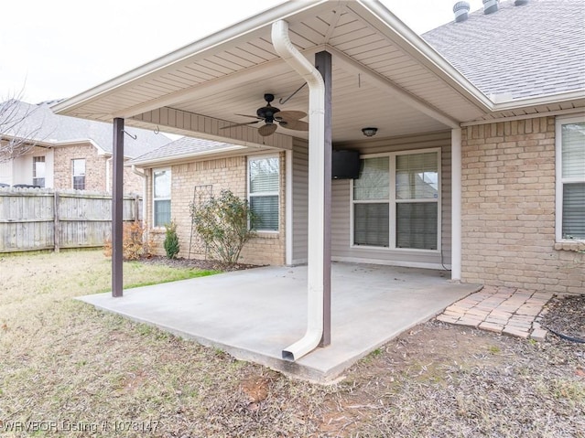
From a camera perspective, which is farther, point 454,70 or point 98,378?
point 454,70

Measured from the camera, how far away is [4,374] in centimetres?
288

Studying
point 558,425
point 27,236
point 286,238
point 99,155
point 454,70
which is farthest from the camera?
point 99,155

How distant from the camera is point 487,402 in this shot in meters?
2.33

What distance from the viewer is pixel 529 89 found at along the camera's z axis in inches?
192

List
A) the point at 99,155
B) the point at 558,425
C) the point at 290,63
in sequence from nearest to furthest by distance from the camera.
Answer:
the point at 558,425, the point at 290,63, the point at 99,155

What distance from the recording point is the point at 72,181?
617 inches

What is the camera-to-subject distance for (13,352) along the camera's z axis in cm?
328

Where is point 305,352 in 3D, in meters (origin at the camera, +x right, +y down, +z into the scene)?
(0.09, 0.95, 2.77)

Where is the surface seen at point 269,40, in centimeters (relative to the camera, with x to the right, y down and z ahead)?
(-17, -136, 295)

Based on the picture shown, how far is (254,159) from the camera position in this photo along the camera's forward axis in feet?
27.2

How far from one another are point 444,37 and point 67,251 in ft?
36.0

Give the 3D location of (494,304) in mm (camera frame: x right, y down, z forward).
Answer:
(2268, 964, 4346)

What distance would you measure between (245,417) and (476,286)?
424 cm

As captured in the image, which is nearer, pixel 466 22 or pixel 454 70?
pixel 454 70

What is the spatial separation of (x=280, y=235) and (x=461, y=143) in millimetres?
3774

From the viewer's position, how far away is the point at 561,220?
4.97 meters

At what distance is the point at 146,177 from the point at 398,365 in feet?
30.4

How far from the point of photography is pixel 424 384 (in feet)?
8.35

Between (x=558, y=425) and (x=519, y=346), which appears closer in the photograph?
(x=558, y=425)

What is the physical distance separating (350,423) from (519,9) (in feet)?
30.0

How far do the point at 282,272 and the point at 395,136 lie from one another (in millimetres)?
3362

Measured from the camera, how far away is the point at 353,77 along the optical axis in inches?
164
